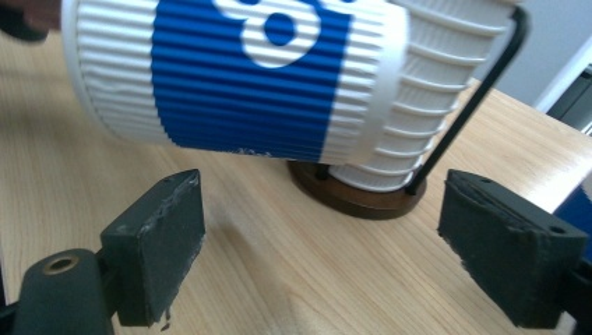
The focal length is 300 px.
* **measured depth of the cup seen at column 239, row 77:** 3.3 in.
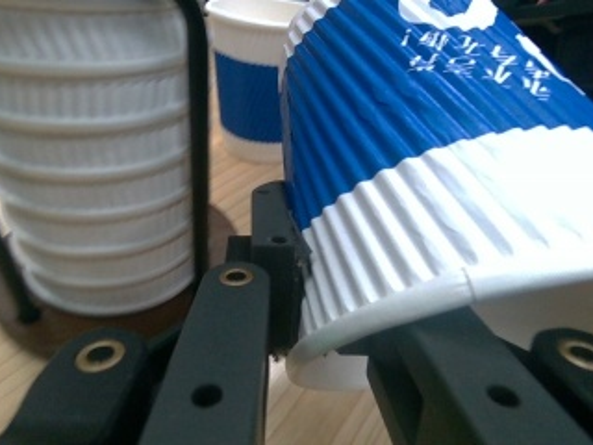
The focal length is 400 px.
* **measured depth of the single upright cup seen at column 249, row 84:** 9.4 in.
